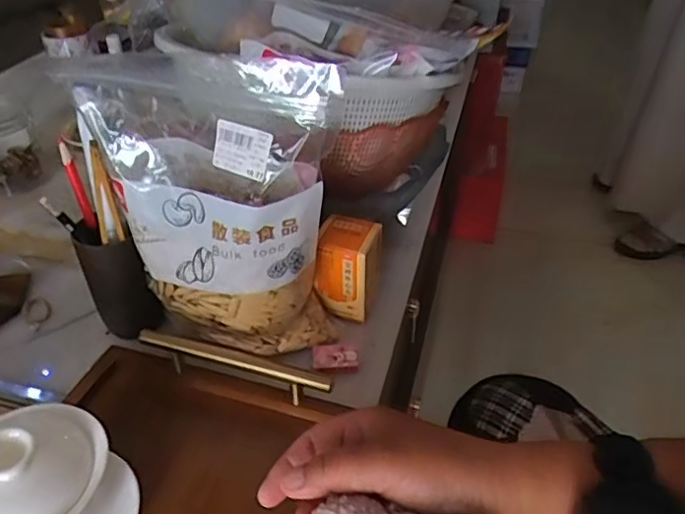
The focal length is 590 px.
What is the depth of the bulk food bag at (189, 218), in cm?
42.9
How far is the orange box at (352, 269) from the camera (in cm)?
51.0
